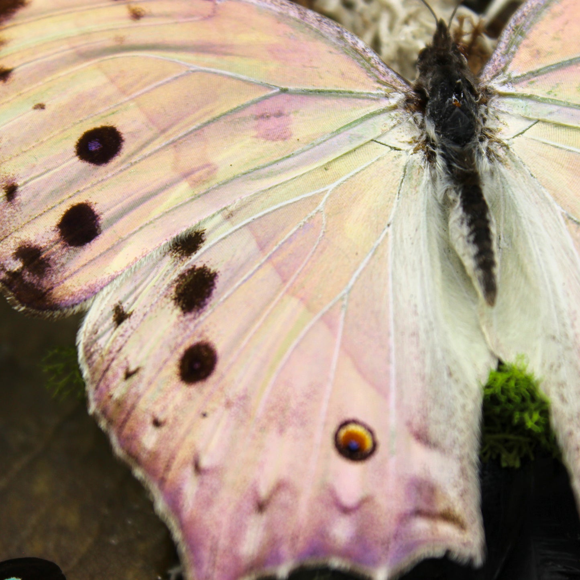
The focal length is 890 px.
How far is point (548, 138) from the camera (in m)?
0.094
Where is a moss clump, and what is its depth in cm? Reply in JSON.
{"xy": [514, 417], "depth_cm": 9.4}
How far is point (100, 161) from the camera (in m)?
0.091
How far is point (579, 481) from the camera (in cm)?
8.4
